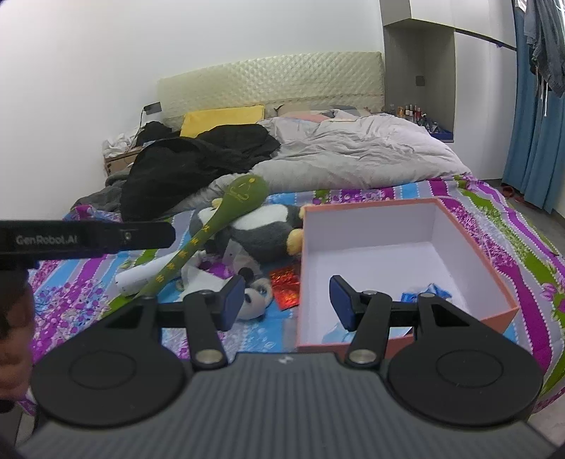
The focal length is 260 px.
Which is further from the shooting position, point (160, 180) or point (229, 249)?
point (160, 180)

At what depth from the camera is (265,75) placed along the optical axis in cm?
179.5

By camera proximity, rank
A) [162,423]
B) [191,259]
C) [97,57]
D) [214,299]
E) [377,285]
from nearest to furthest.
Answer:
[162,423]
[214,299]
[377,285]
[191,259]
[97,57]

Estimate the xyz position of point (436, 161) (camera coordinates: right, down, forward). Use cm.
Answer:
(58.7, -22.0, 89.6)

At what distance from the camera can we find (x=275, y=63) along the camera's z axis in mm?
1755

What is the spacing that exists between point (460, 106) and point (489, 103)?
32.8 cm

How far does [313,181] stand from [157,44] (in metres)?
1.974

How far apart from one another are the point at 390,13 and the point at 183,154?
181.4 centimetres

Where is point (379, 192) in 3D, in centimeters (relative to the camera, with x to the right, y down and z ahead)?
(27.5, -7.4, 74.7)

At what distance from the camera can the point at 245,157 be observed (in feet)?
2.935

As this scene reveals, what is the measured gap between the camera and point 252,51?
1.752m

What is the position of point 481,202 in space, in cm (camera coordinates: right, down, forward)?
(62.1, -4.8, 66.9)

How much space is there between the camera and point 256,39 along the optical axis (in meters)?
1.700

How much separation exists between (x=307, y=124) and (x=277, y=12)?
1197 mm

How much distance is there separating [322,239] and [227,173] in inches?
16.46

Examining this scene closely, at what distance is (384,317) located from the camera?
73 mm

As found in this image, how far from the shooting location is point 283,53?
176.5 cm

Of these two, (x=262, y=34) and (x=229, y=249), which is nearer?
(x=229, y=249)

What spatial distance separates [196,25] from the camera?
1613 millimetres

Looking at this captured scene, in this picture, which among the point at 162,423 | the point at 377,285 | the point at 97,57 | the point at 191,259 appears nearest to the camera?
the point at 162,423

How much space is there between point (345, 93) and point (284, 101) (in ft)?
1.600

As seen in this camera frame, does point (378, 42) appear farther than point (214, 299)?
Yes

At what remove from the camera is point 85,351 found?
4.7 cm
